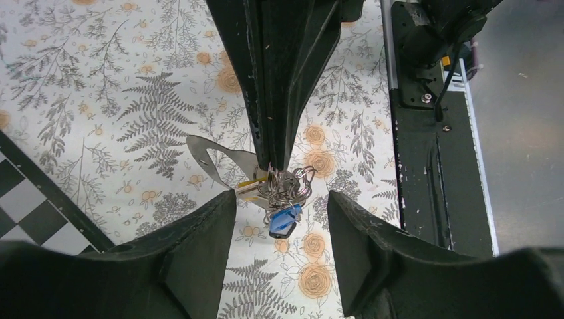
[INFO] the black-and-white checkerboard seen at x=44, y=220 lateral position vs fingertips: 25.9 centimeters left
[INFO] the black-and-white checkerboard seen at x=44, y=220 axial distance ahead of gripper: 6.8 centimeters
